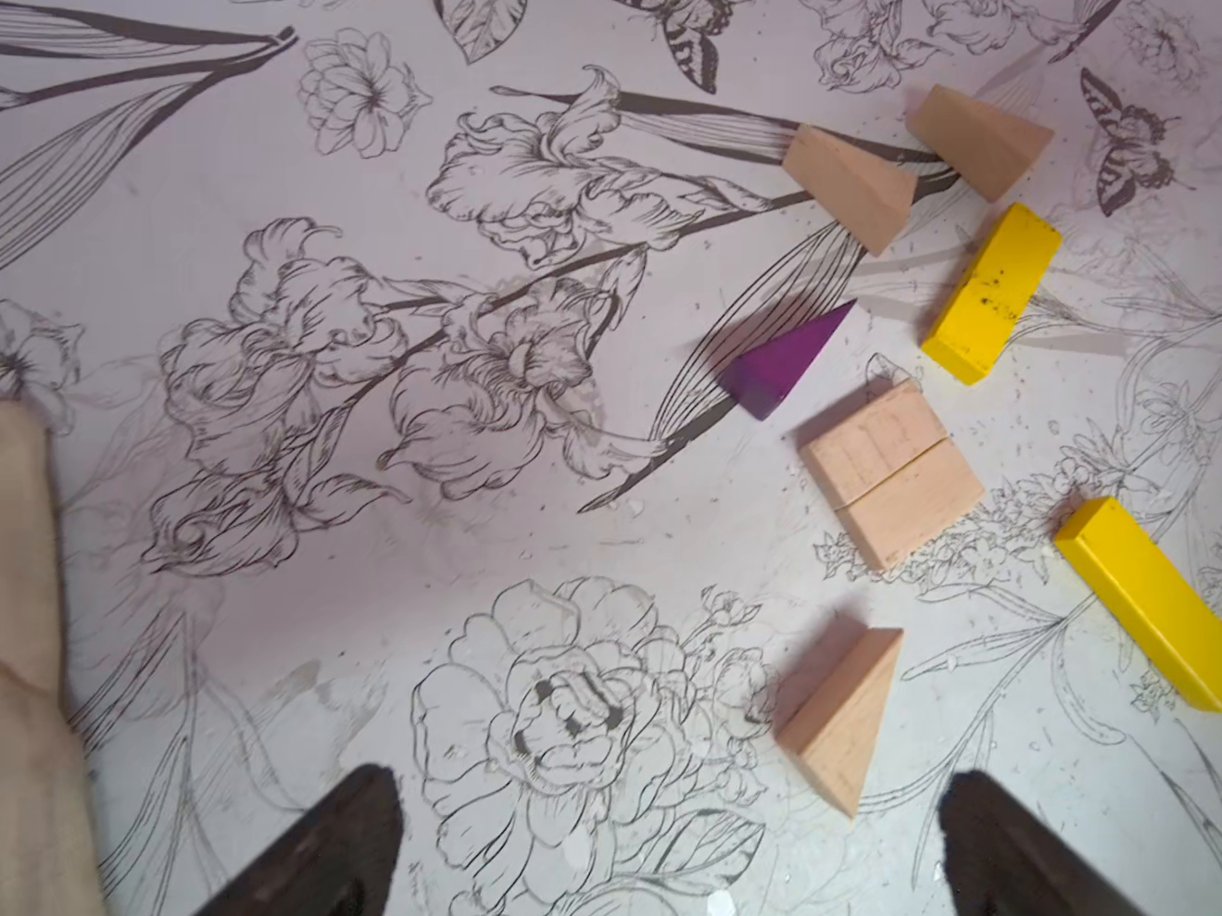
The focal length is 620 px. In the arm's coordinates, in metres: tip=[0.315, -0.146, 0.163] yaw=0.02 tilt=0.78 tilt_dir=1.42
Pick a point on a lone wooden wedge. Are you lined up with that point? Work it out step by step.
Lone wooden wedge: pixel (840, 715)
Spot straight below the gripper: (610, 717)
Gap right in the image ~ 0.081 m
Gap up in the image ~ 0.001 m
Image right, in the arm's axes = (cos(yaw), sin(yaw)) = (cos(0.02), sin(0.02)) = (1.000, 0.020)
Image up, in the arm's axes = (-sin(yaw), cos(yaw)) = (-0.020, 1.000)
Move = gap right * image right + gap up * image up = 0.081 * (1.000, 0.020) + 0.001 * (-0.020, 1.000) = (0.081, 0.003) m
New position = tip + move = (0.315, -0.146) + (0.081, 0.003) = (0.396, -0.143) m
Distance to move = sqrt(0.081**2 + 0.003**2) = 0.081 m
Lined up (within 0.02 m)? 0.081 >= 0.02, so no
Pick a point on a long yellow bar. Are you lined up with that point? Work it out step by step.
Long yellow bar: pixel (1151, 599)
Spot straight below the gripper: (610, 717)
Gap right in the image ~ 0.233 m
Gap up in the image ~ 0.042 m
Image right, in the arm's axes = (cos(yaw), sin(yaw)) = (cos(0.02), sin(0.02)) = (1.000, 0.020)
Image up, in the arm's axes = (-sin(yaw), cos(yaw)) = (-0.020, 1.000)
Move = gap right * image right + gap up * image up = 0.233 * (1.000, 0.020) + 0.042 * (-0.020, 1.000) = (0.232, 0.047) m
New position = tip + move = (0.315, -0.146) + (0.232, 0.047) = (0.547, -0.099) m
Distance to move = sqrt(0.232**2 + 0.047**2) = 0.237 m
Lined up (within 0.02 m)? 0.237 >= 0.02, so no
